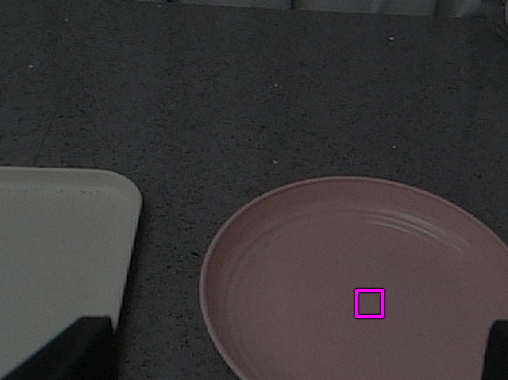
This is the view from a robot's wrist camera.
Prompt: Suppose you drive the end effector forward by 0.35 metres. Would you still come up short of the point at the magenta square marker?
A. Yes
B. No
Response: B. No

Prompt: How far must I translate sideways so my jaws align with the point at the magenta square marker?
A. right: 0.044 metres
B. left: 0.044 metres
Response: A. right: 0.044 metres

